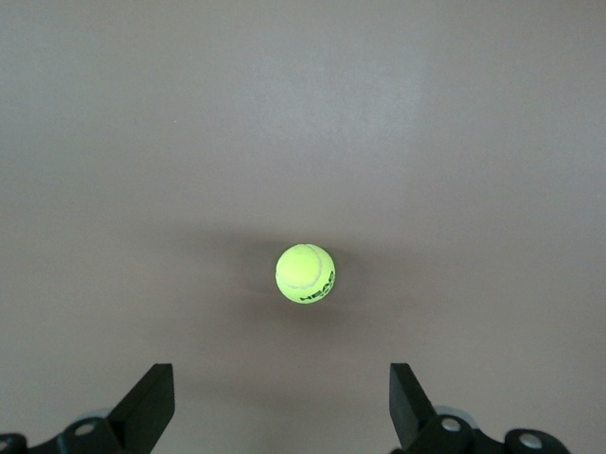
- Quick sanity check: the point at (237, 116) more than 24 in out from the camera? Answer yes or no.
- no
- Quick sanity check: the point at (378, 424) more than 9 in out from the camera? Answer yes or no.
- yes
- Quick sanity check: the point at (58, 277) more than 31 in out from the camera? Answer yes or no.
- no
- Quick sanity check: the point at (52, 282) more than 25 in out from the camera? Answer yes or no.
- no
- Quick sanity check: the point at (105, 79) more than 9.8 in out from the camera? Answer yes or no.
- yes
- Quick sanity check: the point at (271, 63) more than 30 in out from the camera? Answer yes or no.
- no
